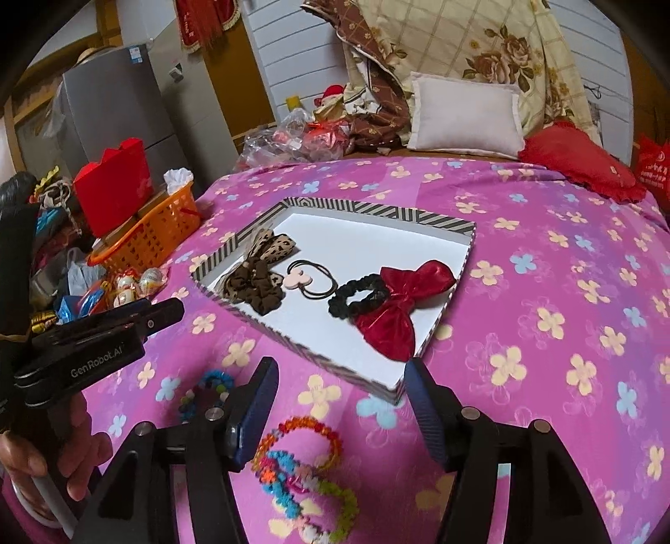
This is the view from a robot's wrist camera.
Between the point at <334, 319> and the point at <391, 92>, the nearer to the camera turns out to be the point at <334, 319>.
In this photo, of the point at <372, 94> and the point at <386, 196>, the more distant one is the point at <372, 94>.
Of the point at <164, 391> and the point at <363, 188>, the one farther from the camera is the point at <363, 188>.
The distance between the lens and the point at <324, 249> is 14 inches.
